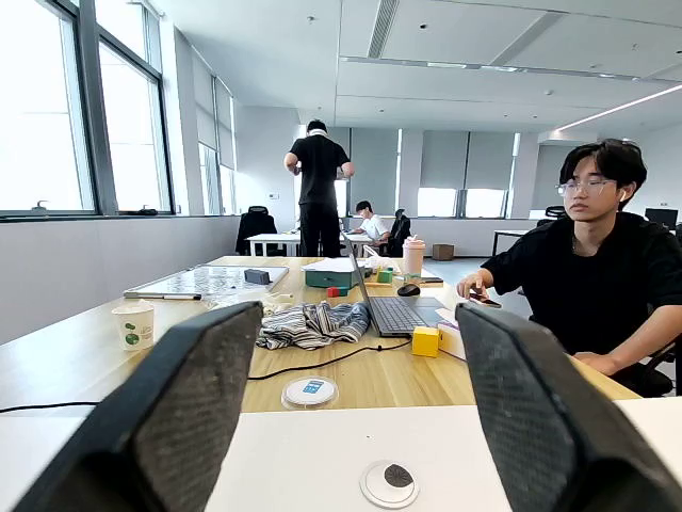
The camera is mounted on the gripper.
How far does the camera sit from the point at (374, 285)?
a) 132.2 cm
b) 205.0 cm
a
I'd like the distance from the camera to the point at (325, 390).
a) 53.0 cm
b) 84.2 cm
a
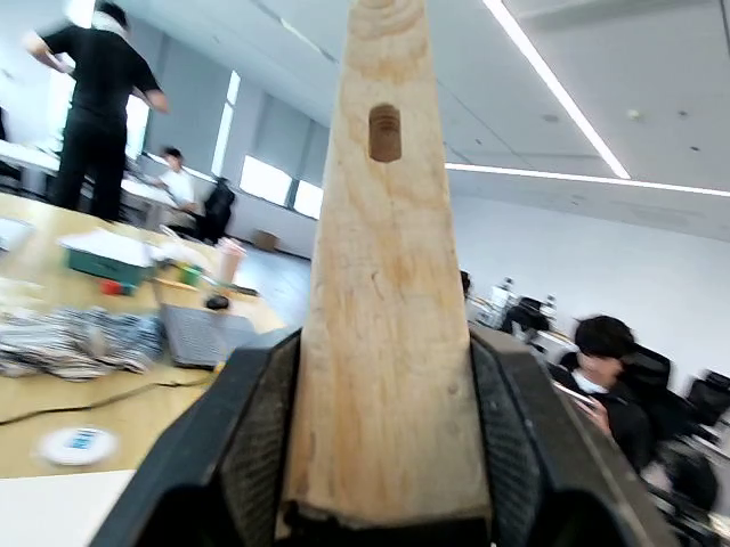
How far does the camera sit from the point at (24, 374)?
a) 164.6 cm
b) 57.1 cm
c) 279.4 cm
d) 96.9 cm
b
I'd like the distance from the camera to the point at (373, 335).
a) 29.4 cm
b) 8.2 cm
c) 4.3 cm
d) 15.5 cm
b
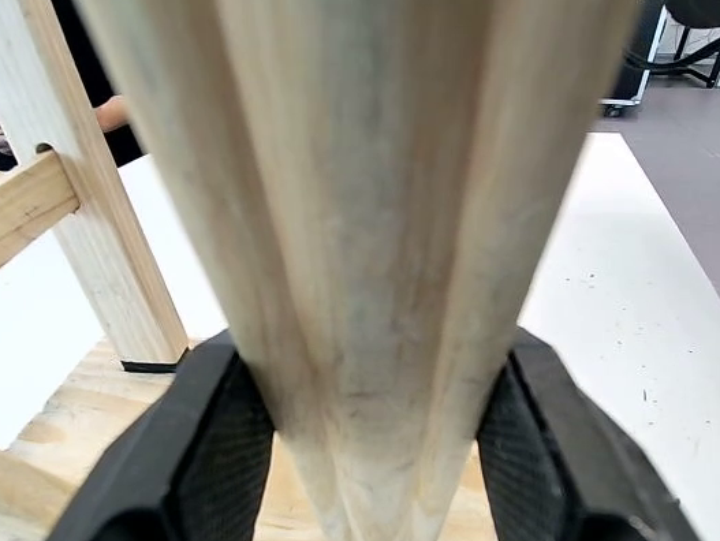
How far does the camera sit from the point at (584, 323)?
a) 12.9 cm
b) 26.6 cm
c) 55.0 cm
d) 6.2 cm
b
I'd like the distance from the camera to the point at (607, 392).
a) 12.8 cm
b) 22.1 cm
b
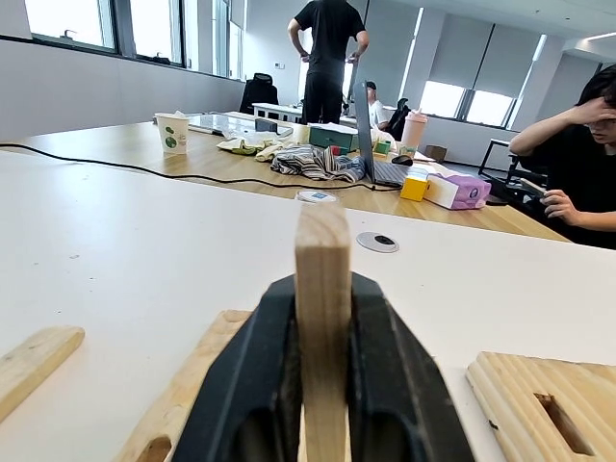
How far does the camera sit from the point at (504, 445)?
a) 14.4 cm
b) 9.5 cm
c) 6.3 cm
a
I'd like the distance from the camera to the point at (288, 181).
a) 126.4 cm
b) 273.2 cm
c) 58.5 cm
c
